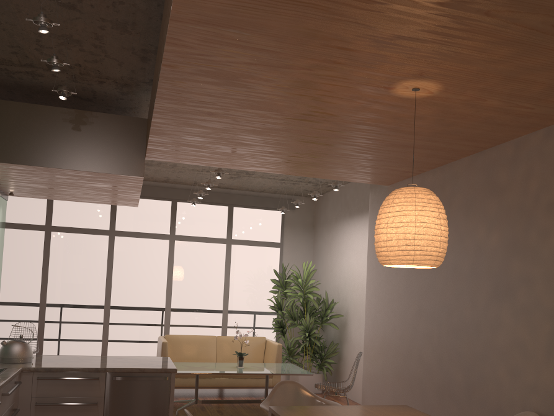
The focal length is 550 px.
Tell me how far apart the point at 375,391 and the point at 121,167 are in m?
3.52

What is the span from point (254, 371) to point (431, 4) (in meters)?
5.34

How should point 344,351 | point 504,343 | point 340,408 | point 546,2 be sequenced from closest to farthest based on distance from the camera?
1. point 546,2
2. point 340,408
3. point 504,343
4. point 344,351

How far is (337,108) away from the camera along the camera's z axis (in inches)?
144

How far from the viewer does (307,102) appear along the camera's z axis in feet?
11.7

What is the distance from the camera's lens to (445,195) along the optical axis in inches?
193

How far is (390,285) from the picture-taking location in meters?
5.73

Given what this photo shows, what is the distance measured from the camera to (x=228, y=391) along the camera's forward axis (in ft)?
27.1

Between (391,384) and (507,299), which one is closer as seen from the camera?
(507,299)

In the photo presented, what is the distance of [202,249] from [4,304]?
3361 millimetres

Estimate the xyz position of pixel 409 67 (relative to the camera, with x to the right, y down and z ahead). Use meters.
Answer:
(0.70, -0.73, 2.96)

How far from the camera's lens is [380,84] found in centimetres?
321

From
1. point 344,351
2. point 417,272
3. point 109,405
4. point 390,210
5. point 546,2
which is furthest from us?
point 344,351

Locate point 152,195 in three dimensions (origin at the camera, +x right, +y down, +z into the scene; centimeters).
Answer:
(-218, -22, 965)

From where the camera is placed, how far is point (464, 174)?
4672 millimetres

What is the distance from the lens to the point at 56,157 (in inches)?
203

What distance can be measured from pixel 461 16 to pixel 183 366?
5.64 meters

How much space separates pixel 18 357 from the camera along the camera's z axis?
435cm

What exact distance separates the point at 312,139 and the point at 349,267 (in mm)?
4564

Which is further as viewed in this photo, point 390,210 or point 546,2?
point 390,210

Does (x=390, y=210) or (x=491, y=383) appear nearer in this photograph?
(x=390, y=210)

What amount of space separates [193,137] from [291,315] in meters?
4.78

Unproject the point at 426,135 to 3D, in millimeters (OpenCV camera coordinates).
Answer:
(1113, -533, 4140)
